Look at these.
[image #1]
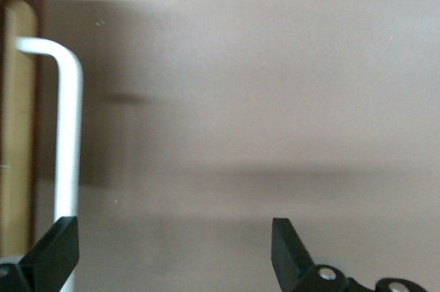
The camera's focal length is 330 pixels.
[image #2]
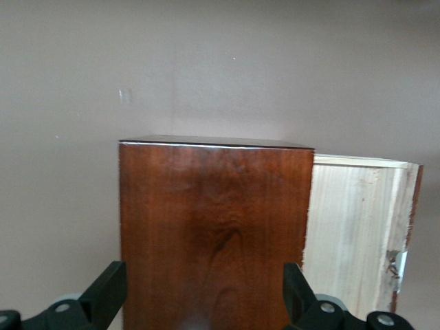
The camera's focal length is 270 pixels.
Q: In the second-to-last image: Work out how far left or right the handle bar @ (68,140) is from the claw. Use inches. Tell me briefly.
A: Just about 2.5 inches left.
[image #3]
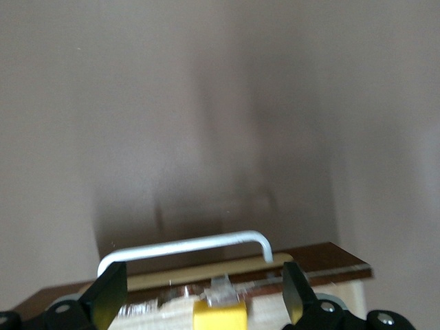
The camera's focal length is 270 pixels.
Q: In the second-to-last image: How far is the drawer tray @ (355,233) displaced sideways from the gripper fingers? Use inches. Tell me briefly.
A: Close to 9.7 inches right.
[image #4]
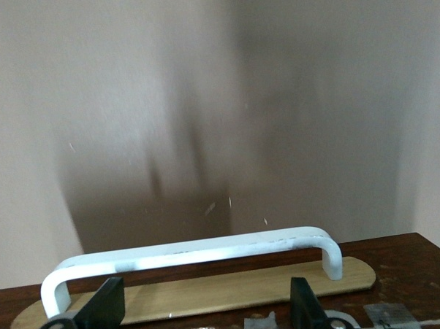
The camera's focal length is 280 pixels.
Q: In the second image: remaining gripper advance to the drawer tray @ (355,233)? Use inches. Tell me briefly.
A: That'd be 11.8 inches.
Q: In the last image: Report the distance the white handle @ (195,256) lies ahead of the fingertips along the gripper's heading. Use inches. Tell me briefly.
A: About 0.5 inches.
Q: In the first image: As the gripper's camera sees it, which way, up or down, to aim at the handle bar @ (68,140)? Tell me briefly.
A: Camera frame says up.
